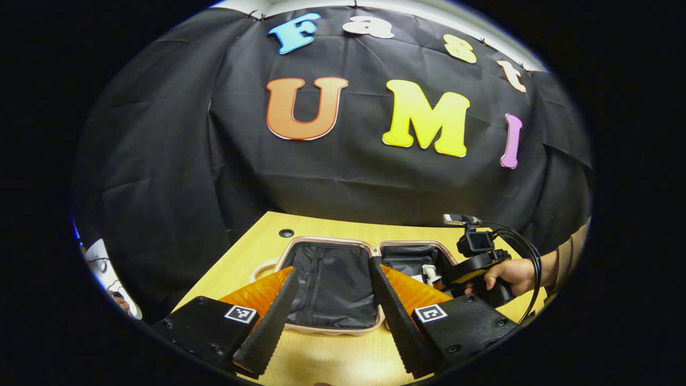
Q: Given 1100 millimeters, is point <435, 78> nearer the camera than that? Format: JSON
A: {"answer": true}
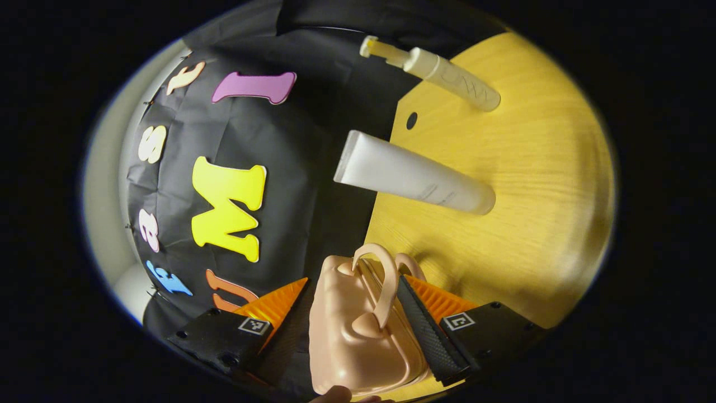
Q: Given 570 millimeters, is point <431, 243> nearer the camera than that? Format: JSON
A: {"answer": true}
